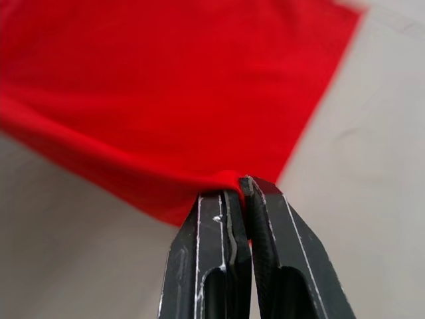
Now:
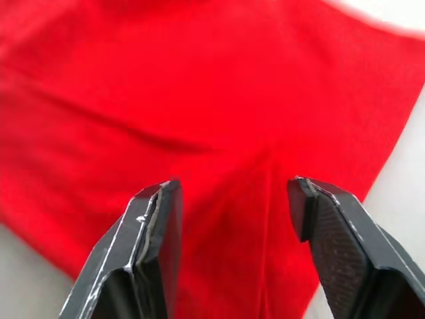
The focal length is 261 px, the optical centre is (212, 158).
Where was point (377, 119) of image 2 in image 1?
[280, 127]
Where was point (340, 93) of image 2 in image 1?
[259, 100]
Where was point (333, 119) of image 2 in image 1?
[245, 121]
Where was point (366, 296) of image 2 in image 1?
on the gripper
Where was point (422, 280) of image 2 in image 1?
on the gripper
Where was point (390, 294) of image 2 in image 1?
on the gripper
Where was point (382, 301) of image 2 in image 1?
on the gripper
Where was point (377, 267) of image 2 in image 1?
on the gripper
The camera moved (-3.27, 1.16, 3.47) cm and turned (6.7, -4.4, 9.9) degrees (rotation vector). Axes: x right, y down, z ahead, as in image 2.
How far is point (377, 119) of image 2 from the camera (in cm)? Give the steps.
Same point in image 1: (280, 127)
Lens distortion: small
Without the rotation = (280, 127) rotated by (-6.7, 4.4, -9.9) degrees = (297, 144)
Parallax in x = 297 - 377 = -80 px
Pixels from centre = 297 - 212 = 85 px
Depth = (focal length * move right - pixels from centre * move ahead) / parallax = (261 * (-3.27) - 85 * 3.47) / (-80) = (-853.47 - 294.95) / (-80) = -1148.42 / (-80) = 14.4 cm
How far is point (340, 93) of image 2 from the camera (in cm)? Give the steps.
Same point in image 1: (259, 100)
Lens distortion: small
Without the rotation = (259, 100) rotated by (-6.7, 4.4, -9.9) degrees = (271, 122)
Parallax in x = 271 - 340 = -69 px
Pixels from centre = 271 - 212 = 59 px
Depth = (focal length * move right - pixels from centre * move ahead) / parallax = (261 * (-3.27) - 59 * 3.47) / (-69) = (-853.47 - 204.73) / (-69) = -1058.2 / (-69) = 15.3 cm
